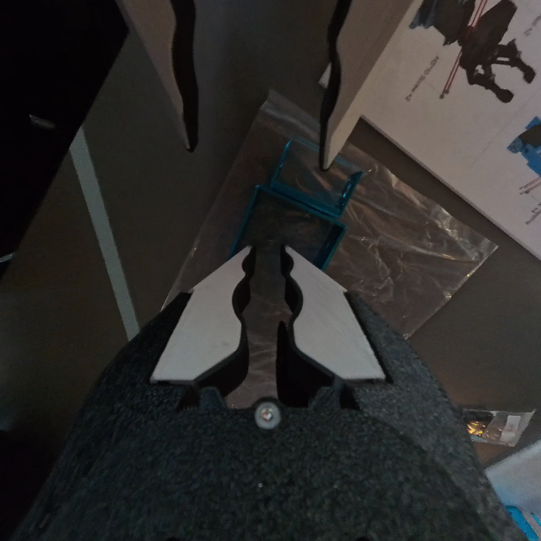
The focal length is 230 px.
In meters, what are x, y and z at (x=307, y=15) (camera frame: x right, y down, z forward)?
(0.019, -0.131, 0.117)

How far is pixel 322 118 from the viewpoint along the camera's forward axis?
0.315 feet

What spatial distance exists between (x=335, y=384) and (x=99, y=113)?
18.9 cm

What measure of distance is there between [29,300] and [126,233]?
0.107 meters

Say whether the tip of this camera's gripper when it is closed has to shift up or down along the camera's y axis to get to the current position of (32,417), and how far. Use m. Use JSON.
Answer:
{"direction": "down", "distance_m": 0.163}

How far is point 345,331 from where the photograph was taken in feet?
0.253

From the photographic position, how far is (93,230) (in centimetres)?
16.1

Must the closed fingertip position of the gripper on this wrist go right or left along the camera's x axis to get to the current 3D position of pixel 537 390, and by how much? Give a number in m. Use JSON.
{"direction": "right", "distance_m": 0.223}

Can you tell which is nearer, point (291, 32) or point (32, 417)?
point (291, 32)

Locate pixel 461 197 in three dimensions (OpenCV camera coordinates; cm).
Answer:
(12.0, -4.6, 14.2)

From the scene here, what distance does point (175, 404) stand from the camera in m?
0.057

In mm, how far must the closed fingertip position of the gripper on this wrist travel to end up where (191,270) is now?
62

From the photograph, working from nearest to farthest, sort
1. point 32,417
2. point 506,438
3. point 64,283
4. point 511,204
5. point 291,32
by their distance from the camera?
point 291,32 < point 511,204 < point 64,283 < point 506,438 < point 32,417

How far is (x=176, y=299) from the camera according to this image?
3.61 inches

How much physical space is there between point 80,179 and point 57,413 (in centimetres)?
23.3

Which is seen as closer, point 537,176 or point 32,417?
point 537,176

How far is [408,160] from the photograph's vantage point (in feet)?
0.451

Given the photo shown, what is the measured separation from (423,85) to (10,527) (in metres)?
0.496

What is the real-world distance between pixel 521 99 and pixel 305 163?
0.119 meters

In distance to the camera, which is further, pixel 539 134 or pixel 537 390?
pixel 537 390

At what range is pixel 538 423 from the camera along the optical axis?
0.201m

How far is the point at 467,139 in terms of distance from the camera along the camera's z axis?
5.18 inches

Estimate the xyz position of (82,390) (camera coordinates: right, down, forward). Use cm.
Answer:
(-17.7, 11.3, 21.3)

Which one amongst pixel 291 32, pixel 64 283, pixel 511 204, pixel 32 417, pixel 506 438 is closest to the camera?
pixel 291 32

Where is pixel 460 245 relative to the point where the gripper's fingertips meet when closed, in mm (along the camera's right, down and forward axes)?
(129, -1, 0)

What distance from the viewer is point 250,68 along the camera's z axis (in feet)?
0.411

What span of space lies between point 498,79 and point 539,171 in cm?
5.9
